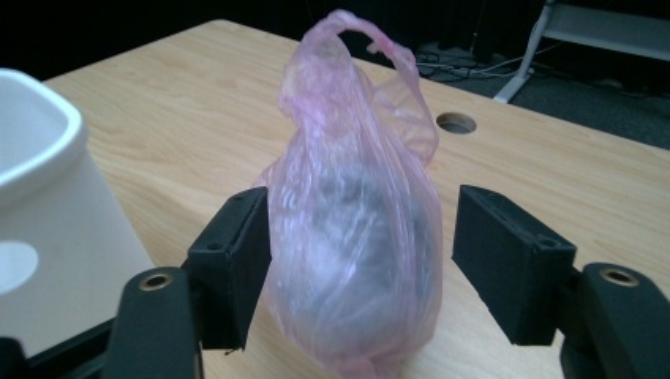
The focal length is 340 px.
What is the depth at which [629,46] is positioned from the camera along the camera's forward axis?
57.49 inches

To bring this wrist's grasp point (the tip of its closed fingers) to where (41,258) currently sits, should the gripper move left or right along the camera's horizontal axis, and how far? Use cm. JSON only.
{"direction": "left", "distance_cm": 14.2}

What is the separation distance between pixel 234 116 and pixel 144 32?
3.188 feet

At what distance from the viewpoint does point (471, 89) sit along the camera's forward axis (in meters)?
1.76

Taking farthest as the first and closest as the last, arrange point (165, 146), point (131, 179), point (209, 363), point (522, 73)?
point (522, 73)
point (165, 146)
point (131, 179)
point (209, 363)

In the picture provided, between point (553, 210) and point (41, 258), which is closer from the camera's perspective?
point (41, 258)

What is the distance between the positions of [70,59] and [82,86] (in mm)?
639

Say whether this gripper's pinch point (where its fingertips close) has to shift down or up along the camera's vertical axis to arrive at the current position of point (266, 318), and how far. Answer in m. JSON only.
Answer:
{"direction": "down", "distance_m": 0.086}

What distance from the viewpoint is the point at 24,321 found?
0.16 metres

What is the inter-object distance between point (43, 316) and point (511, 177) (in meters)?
0.39

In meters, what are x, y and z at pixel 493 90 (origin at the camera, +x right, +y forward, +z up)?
(0.818, 1.744, 0.510)

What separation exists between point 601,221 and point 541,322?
31.5 centimetres

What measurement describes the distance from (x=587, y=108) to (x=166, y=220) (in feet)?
6.35

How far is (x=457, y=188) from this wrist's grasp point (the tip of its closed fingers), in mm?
261

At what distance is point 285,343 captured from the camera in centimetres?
24.0

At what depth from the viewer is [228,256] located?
6.8 cm

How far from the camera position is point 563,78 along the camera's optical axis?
72.07 inches

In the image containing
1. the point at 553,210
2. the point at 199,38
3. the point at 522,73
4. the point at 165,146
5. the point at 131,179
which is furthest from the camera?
the point at 522,73

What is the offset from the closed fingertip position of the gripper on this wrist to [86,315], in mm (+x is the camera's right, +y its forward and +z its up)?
(-146, 76, -61)

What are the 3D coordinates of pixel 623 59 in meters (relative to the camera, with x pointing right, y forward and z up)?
(1.431, 1.681, 0.650)

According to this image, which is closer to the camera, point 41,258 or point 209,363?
point 41,258

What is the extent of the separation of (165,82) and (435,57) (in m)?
1.84

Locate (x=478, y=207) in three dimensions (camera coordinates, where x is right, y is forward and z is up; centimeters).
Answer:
(3.8, 9.0, -0.4)

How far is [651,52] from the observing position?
1.43 m

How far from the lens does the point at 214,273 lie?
0.07 metres

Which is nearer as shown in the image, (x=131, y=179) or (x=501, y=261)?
(x=501, y=261)

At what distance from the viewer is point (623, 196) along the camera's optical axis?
13.29 inches
